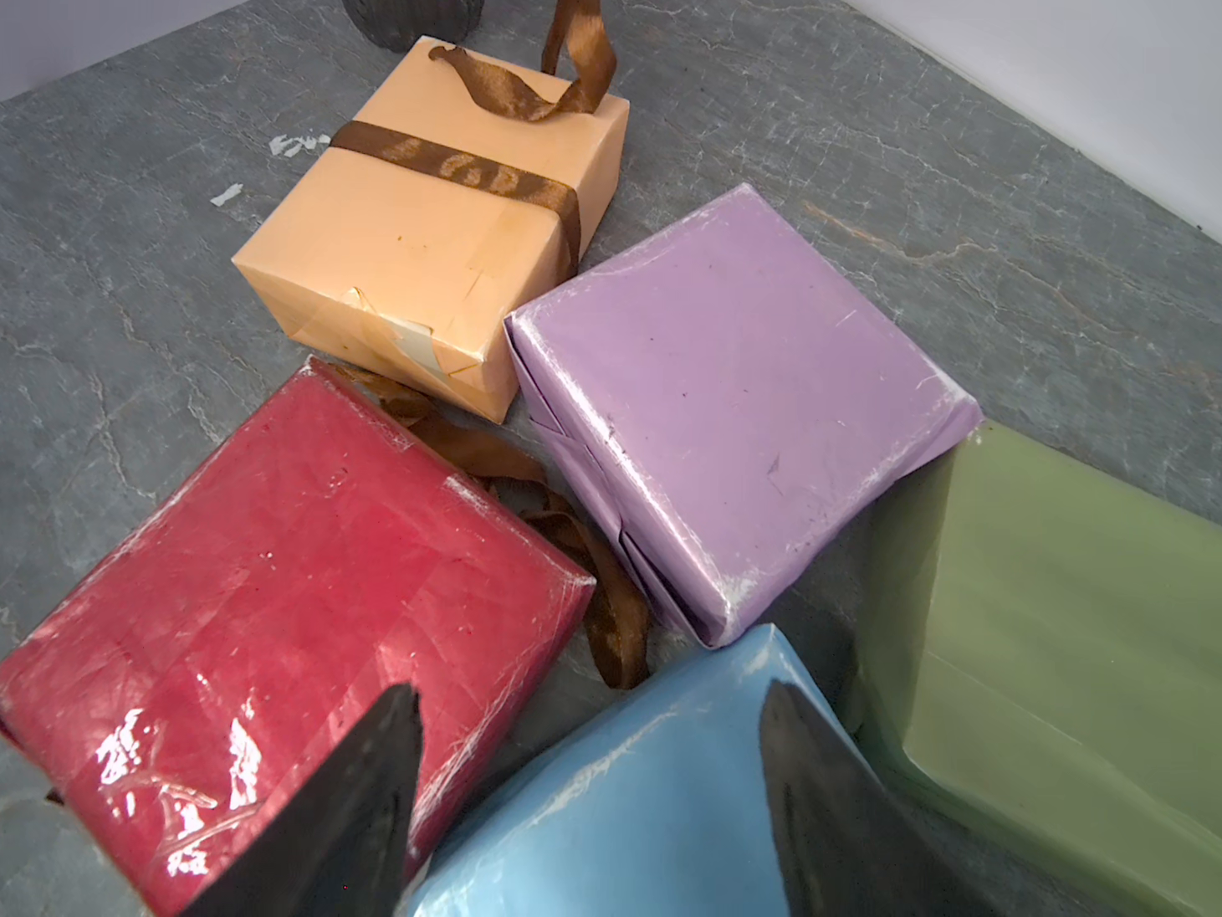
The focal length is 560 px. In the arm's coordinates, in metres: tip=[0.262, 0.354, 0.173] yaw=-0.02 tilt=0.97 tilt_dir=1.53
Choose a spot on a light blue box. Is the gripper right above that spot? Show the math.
Light blue box: pixel (647, 807)
Going straight down, the gripper lands at: (577, 727)
Error right in the image ≈ 0.020 m
Error up in the image ≈ -0.019 m
Image right, in the arm's axes = (cos(yaw), sin(yaw)) = (cos(-0.02), sin(-0.02)) = (1.000, -0.020)
Image up, in the arm's axes = (-sin(yaw), cos(yaw)) = (0.020, 1.000)
Move = error right * image right + error up * image up = 0.020 * (1.000, -0.020) + (-0.019) * (0.020, 1.000) = (0.020, -0.019) m
New position = tip + move = (0.262, 0.354) + (0.020, -0.019) = (0.282, 0.335) m
Distance to move = sqrt(0.020^2 + (-0.019)^2) = 0.028 m
Lined up (within 0.02 m)? 0.028 >= 0.02, so no
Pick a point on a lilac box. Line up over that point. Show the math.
Lilac box: pixel (726, 400)
Going straight down, the gripper lands at: (577, 727)
Error right in the image ≈ 0.054 m
Error up in the image ≈ 0.101 m
Image right, in the arm's axes = (cos(yaw), sin(yaw)) = (cos(-0.02), sin(-0.02)) = (1.000, -0.020)
Image up, in the arm's axes = (-sin(yaw), cos(yaw)) = (0.020, 1.000)
Move = error right * image right + error up * image up = 0.054 * (1.000, -0.020) + 0.101 * (0.020, 1.000) = (0.056, 0.100) m
New position = tip + move = (0.262, 0.354) + (0.056, 0.100) = (0.318, 0.454) m
Distance to move = sqrt(0.056^2 + 0.100^2) = 0.115 m
Already lined up (within 0.02 m)? 0.115 >= 0.02, so no
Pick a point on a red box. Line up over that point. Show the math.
Red box: pixel (283, 601)
Going straight down, the gripper lands at: (577, 727)
Error right in the image ≈ -0.096 m
Error up in the image ≈ 0.032 m
Image right, in the arm's axes = (cos(yaw), sin(yaw)) = (cos(-0.02), sin(-0.02)) = (1.000, -0.020)
Image up, in the arm's axes = (-sin(yaw), cos(yaw)) = (0.020, 1.000)
Move = error right * image right + error up * image up = -0.096 * (1.000, -0.020) + 0.032 * (0.020, 1.000) = (-0.095, 0.034) m
New position = tip + move = (0.262, 0.354) + (-0.095, 0.034) = (0.167, 0.388) m
Distance to move = sqrt((-0.095)^2 + 0.034^2) = 0.101 m
Already lined up (within 0.02 m)? 0.101 >= 0.02, so no
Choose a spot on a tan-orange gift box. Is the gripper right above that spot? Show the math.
Tan-orange gift box: pixel (430, 236)
Going straight down, the gripper lands at: (577, 727)
Error right in the image ≈ -0.072 m
Error up in the image ≈ 0.187 m
Image right, in the arm's axes = (cos(yaw), sin(yaw)) = (cos(-0.02), sin(-0.02)) = (1.000, -0.020)
Image up, in the arm's axes = (-sin(yaw), cos(yaw)) = (0.020, 1.000)
Move = error right * image right + error up * image up = -0.072 * (1.000, -0.020) + 0.187 * (0.020, 1.000) = (-0.068, 0.188) m
New position = tip + move = (0.262, 0.354) + (-0.068, 0.188) = (0.194, 0.542) m
Distance to move = sqrt((-0.068)^2 + 0.188^2) = 0.200 m
Lined up (within 0.02 m)? 0.200 >= 0.02, so no
